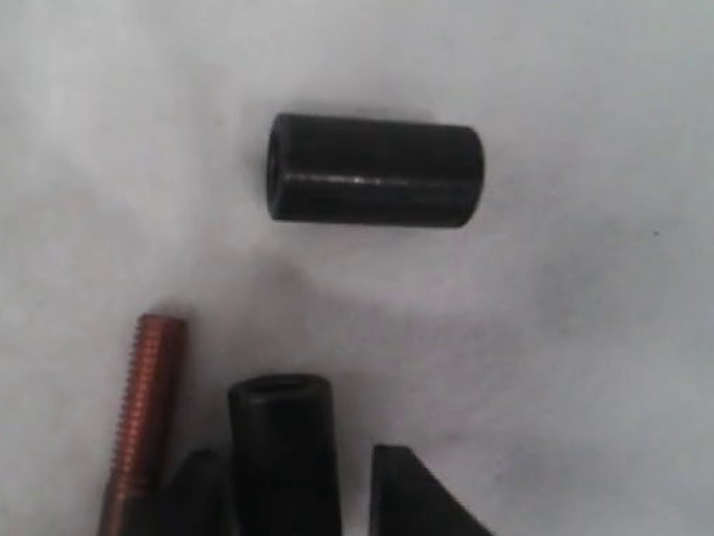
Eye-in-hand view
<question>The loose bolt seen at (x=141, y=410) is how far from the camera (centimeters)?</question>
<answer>11.4 cm</answer>
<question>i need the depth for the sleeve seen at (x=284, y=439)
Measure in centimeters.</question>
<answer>10.8 cm</answer>
